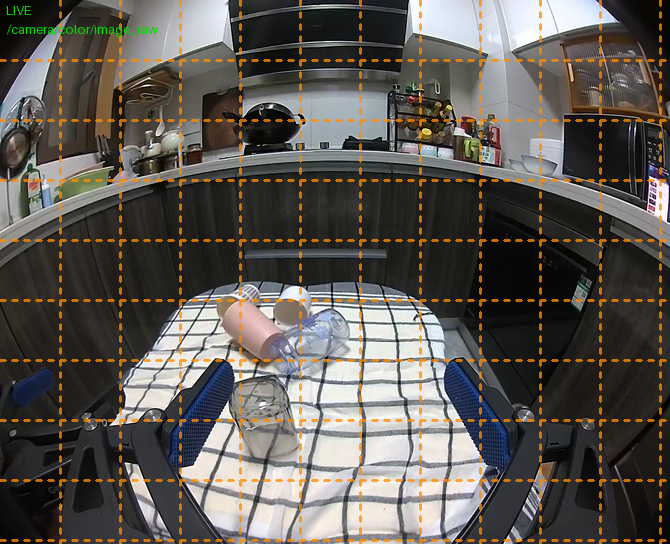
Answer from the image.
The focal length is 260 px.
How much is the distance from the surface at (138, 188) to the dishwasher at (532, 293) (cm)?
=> 144.6 cm.
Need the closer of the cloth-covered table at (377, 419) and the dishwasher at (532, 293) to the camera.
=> The cloth-covered table.
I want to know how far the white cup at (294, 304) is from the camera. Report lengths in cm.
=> 47.1 cm.
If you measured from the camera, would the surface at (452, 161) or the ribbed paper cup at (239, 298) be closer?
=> The ribbed paper cup at (239, 298).
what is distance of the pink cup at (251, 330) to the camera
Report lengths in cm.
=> 40.0 cm.
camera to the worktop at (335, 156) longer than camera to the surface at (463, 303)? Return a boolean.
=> False
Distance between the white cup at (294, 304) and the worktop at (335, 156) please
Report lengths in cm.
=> 61.9 cm.
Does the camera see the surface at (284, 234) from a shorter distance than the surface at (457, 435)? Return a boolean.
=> False
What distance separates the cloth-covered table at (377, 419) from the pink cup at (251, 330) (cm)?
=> 23.9 cm.
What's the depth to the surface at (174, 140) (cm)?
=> 108.7 cm.
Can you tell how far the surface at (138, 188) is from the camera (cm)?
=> 72.4 cm.
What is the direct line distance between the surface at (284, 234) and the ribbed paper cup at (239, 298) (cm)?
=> 57.9 cm.
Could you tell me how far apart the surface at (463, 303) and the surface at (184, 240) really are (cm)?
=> 132.6 cm.
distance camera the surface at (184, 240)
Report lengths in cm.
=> 99.1 cm.
